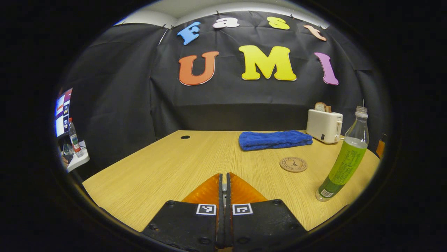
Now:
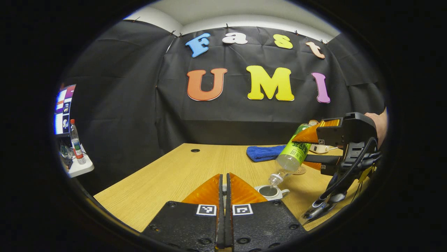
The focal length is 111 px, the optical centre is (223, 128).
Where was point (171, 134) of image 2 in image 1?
[166, 122]
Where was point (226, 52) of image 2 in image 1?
[217, 36]
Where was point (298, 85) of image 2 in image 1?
[300, 64]
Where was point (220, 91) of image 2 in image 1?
[212, 74]
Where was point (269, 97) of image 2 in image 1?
[267, 76]
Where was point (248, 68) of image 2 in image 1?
[240, 48]
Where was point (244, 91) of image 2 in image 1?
[238, 72]
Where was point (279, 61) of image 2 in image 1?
[276, 40]
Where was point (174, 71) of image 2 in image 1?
[166, 60]
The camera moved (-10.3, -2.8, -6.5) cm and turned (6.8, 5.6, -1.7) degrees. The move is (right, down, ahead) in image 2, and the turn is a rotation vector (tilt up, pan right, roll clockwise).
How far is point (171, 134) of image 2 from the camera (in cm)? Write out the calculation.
Same point in image 1: (166, 122)
Lens distortion: too large to triangulate
Estimated depth ≈ 79.5 cm
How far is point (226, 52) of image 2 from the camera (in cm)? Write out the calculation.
Same point in image 1: (217, 36)
Lens distortion: too large to triangulate
Estimated depth ≈ 69.2 cm
